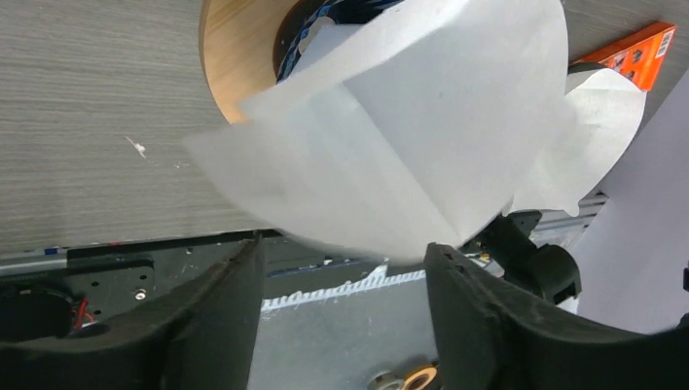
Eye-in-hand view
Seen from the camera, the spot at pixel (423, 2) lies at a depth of thirteen centimetres.
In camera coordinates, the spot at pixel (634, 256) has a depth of seventy-eight centimetres.
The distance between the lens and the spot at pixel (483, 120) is sixteen centimetres.
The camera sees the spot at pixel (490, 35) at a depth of fourteen centimetres.
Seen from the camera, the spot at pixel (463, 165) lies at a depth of seventeen centimetres.
